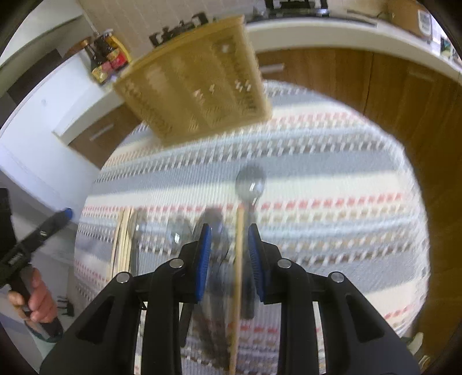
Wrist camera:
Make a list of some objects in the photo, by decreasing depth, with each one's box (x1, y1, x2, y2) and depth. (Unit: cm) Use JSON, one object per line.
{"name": "black spoon", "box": [235, 164, 266, 319], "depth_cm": 19.7}
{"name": "wooden chopstick", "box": [229, 205, 245, 375], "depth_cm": 17.8}
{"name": "yellow plastic basket", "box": [114, 16, 271, 146], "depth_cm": 17.6}

